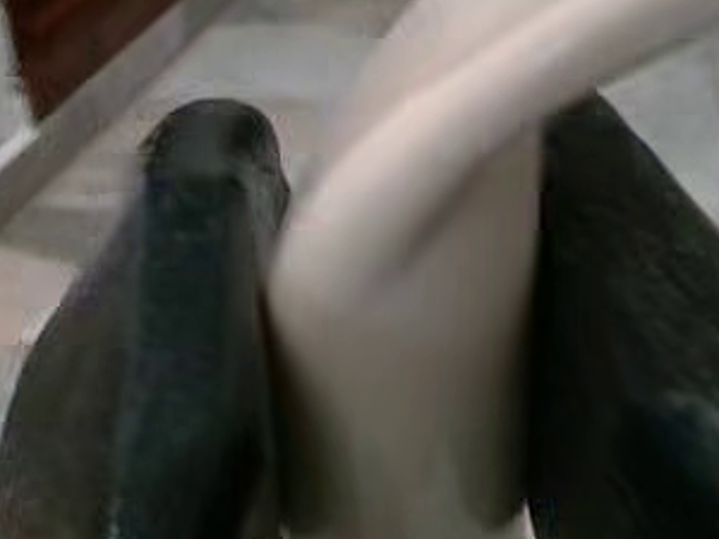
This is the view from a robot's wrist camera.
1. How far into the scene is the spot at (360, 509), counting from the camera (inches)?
3.0 inches
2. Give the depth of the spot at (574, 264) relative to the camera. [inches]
2.6 inches
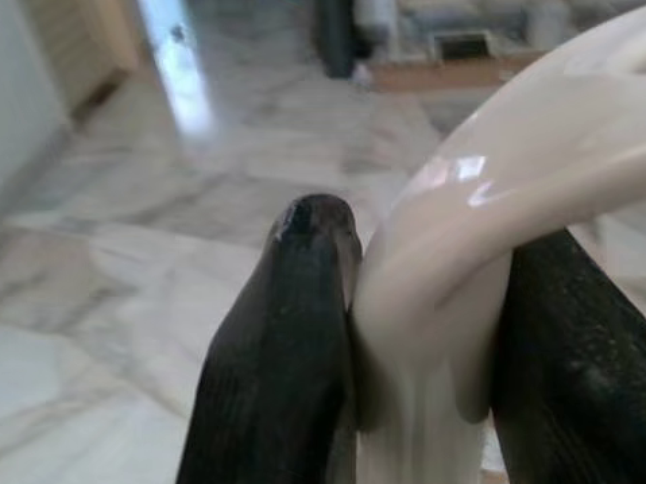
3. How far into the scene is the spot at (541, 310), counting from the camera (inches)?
2.4 inches
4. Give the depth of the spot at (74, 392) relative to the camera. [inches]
40.5 inches
